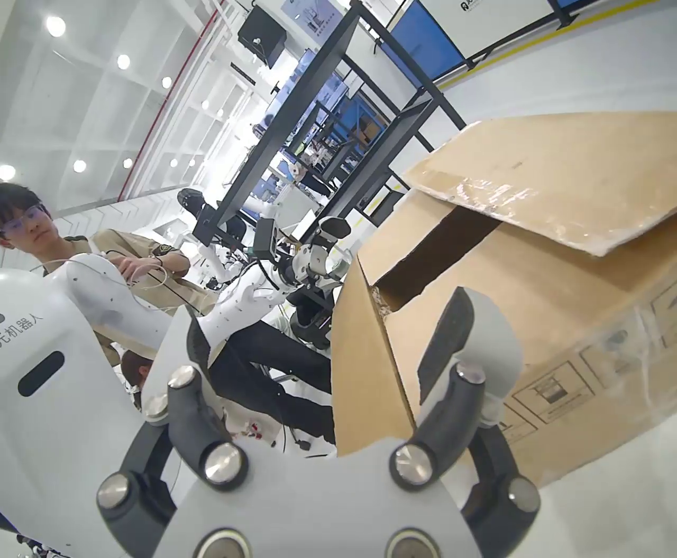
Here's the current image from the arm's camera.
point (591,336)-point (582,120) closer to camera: Point (591,336)
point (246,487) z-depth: 6 centimetres
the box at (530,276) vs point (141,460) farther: The box at (530,276)
